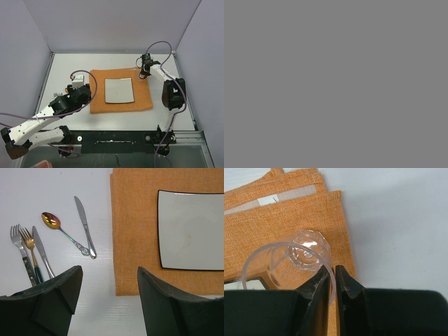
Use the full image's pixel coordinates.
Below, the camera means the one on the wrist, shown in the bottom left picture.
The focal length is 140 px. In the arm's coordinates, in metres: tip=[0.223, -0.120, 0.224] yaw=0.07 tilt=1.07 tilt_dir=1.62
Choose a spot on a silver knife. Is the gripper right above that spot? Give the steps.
Silver knife: at (84, 226)
Spot straight below the gripper: (110, 274)
Error right in the picture ≈ -0.072 m
Error up in the picture ≈ 0.131 m
Picture right, in the arm's axes = (cos(yaw), sin(yaw)) = (cos(0.07), sin(0.07)) = (0.998, 0.070)
Picture up, in the arm's axes = (-sin(yaw), cos(yaw)) = (-0.070, 0.998)
Move = error right * picture right + error up * picture up = -0.072 * (0.998, 0.070) + 0.131 * (-0.070, 0.998) = (-0.081, 0.126) m
Target = tip + move = (0.223, -0.120) + (-0.081, 0.126) = (0.142, 0.006) m
Length of the move = sqrt((-0.081)^2 + 0.126^2) = 0.150 m
Lined up (within 0.02 m)? 0.150 >= 0.02, so no
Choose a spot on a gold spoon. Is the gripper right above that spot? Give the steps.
Gold spoon: at (52, 221)
Spot straight below the gripper: (110, 274)
Error right in the picture ≈ -0.155 m
Error up in the picture ≈ 0.137 m
Picture right, in the arm's axes = (cos(yaw), sin(yaw)) = (cos(0.07), sin(0.07)) = (0.998, 0.070)
Picture up, in the arm's axes = (-sin(yaw), cos(yaw)) = (-0.070, 0.998)
Move = error right * picture right + error up * picture up = -0.155 * (0.998, 0.070) + 0.137 * (-0.070, 0.998) = (-0.164, 0.126) m
Target = tip + move = (0.223, -0.120) + (-0.164, 0.126) = (0.059, 0.006) m
Length of the move = sqrt((-0.164)^2 + 0.126^2) = 0.207 m
Lined up (within 0.02 m)? 0.207 >= 0.02, so no
